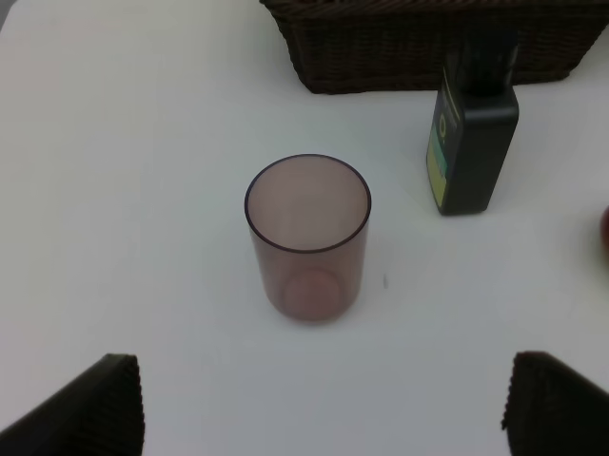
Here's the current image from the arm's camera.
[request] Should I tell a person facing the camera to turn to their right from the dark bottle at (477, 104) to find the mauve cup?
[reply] yes
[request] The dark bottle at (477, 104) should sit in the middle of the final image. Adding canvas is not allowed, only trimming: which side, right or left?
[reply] left
